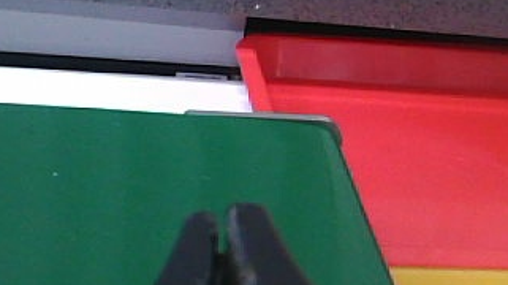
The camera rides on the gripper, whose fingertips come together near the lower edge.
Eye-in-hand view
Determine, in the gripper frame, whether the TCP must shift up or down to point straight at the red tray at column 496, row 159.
Shift down.
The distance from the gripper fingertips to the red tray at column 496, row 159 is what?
That's about 43.3 centimeters.
